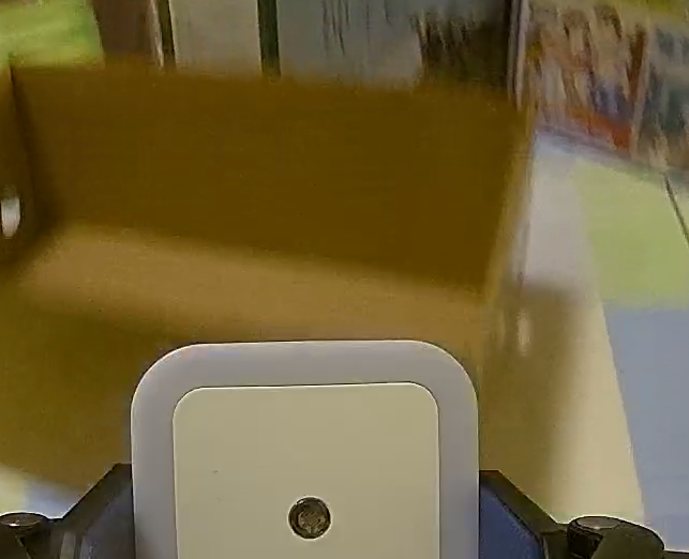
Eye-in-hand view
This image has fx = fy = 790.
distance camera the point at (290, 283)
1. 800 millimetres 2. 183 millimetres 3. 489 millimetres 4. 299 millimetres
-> 3
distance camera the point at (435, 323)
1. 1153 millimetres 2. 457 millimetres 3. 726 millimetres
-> 2
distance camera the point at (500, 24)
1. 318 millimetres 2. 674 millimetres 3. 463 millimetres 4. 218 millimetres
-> 2
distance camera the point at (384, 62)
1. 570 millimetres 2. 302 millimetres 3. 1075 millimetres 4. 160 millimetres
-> 1
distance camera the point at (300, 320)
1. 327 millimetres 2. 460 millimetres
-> 2
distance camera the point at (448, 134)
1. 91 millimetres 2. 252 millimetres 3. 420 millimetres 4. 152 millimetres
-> 3
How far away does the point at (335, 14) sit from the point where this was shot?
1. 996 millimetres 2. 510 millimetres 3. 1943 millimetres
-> 2
